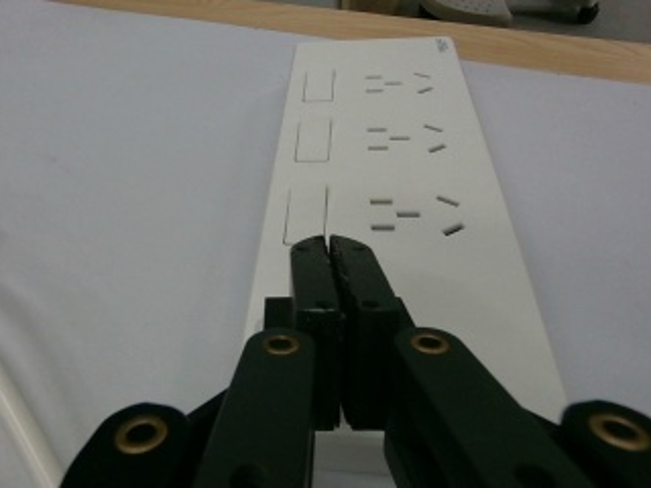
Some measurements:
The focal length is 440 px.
(1) Report the point-to-point distance between the switch at (308, 214) and the strip at (407, 192).
Solution: 37 mm
(2) Compare the strip at (407, 192) with the point at (609, 102): which one is closer to the camera?
Solution: the strip at (407, 192)
(3) Based on this photo, what's the distance between the point at (509, 116) and the point at (171, 395)?
Solution: 206 mm
(4) Please compare the point at (560, 159) and the switch at (308, 214) and say which is nearer to the camera.
Solution: the switch at (308, 214)
